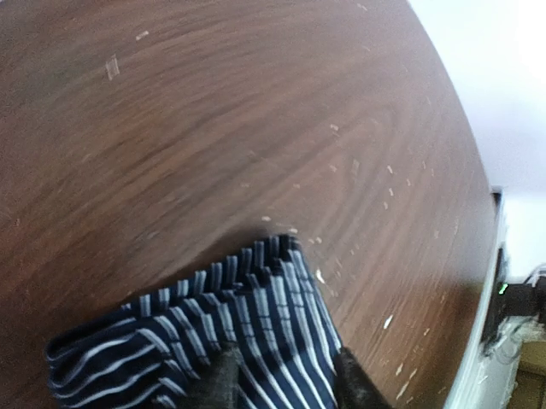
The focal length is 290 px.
When you look at this picture and think about how far things are from the camera, which would you say is nearer, the spot at pixel (429, 289) or the spot at pixel (195, 140)?
Answer: the spot at pixel (195, 140)
How far is the spot at pixel (389, 271) from where the picture was taken? Give it in millimetres.
Answer: 165 millimeters from the camera.
Can you tell how far the spot at pixel (214, 107) is from the camera? Give it in millimetres.
Answer: That's 111 millimeters.
The spot at pixel (372, 102) to the spot at pixel (438, 266), how far? Give it in millimetres.
Answer: About 145 millimeters.
